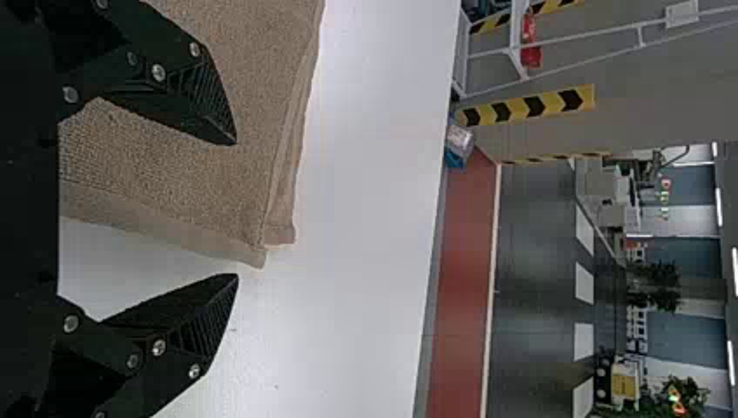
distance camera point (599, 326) 811.2 cm
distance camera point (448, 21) 56.2 cm
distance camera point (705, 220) 1149.0 cm
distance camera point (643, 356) 1245.2 cm
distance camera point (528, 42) 204.3 cm
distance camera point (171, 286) 23.2 cm
